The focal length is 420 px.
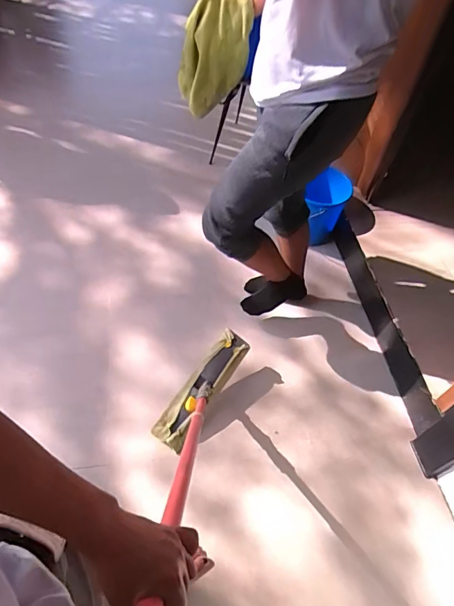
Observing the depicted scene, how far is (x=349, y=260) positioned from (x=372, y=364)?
0.40 metres

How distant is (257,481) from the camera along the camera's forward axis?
3.841ft

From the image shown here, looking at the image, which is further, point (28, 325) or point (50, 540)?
point (28, 325)

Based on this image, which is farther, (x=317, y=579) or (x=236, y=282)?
(x=236, y=282)

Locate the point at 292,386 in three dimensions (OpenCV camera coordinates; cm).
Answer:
(20.8, 26.5, 134.8)

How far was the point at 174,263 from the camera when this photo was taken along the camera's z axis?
1.60 meters

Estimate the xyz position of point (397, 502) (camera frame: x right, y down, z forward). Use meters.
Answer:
(0.466, 0.547, 1.174)

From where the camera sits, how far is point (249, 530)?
3.608ft

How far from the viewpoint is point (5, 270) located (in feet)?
5.15

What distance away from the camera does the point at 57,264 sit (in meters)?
1.57

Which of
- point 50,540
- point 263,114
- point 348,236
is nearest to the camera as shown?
point 50,540

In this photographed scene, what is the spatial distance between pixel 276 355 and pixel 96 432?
0.61 m

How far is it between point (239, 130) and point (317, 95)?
4.902ft

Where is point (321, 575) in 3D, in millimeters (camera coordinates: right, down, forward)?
(234, 674, 1060)

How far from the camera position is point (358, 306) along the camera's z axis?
1.61 metres

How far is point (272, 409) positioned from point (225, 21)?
106.4cm

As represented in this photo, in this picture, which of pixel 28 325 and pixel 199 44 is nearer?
pixel 199 44

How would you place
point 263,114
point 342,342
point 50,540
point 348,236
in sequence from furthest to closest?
point 348,236 > point 342,342 > point 263,114 > point 50,540

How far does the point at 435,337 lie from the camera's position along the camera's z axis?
1.36m

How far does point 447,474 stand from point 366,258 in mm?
722

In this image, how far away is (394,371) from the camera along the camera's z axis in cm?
142.2

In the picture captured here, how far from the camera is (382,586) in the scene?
3.433 ft

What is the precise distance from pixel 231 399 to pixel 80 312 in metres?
0.64
